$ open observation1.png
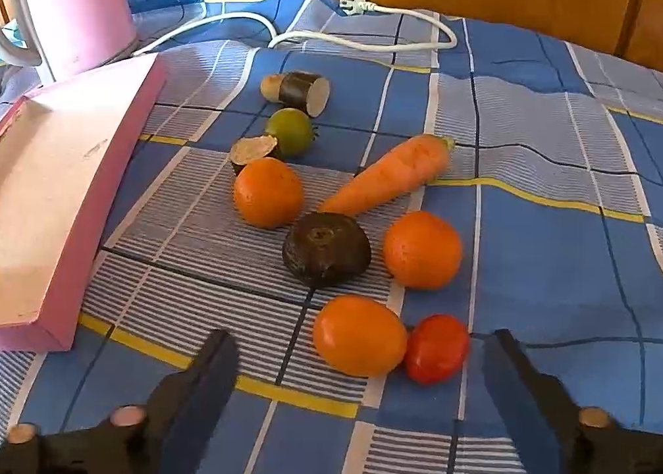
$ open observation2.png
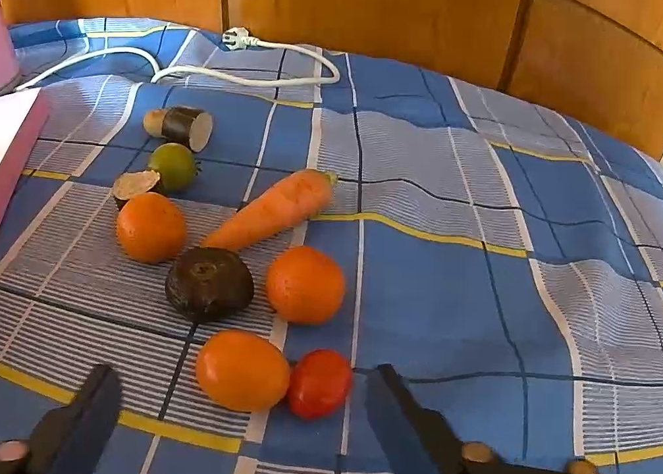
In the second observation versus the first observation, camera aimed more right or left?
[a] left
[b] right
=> b
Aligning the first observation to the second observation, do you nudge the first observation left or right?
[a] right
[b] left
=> b
